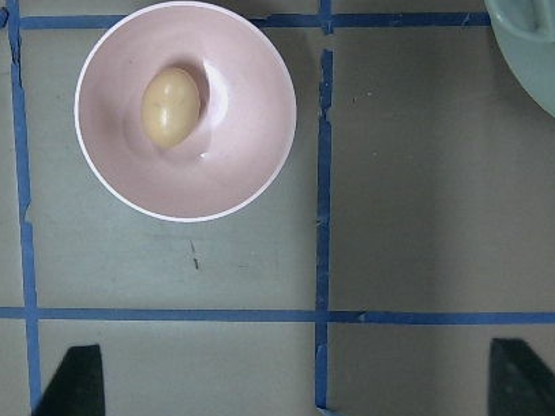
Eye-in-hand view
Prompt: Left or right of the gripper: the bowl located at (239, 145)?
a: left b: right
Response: a

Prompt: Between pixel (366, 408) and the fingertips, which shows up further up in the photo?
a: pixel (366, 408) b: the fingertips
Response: b

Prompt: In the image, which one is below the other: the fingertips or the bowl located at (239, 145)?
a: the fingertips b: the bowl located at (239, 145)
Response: a

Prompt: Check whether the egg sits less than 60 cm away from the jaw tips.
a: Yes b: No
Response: a

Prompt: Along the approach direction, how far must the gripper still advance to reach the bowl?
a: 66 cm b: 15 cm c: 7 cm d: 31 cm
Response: d

